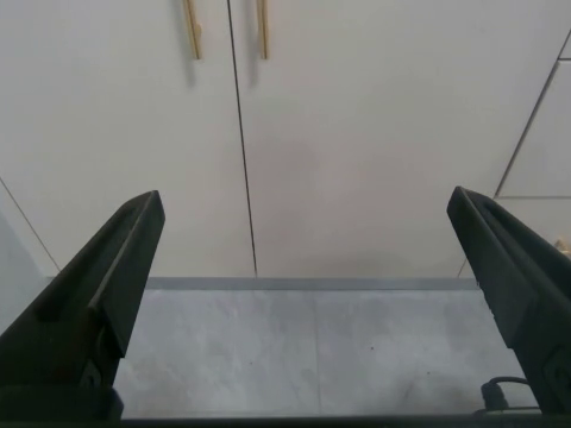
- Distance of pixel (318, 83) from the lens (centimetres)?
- 49.4 cm.
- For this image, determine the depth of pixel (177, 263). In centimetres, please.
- 73.0 cm.
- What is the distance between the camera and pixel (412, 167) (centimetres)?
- 58.4 cm.
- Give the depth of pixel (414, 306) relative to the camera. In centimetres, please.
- 83.1 cm.
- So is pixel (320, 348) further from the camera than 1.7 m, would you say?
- No.
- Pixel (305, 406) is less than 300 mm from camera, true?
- No.
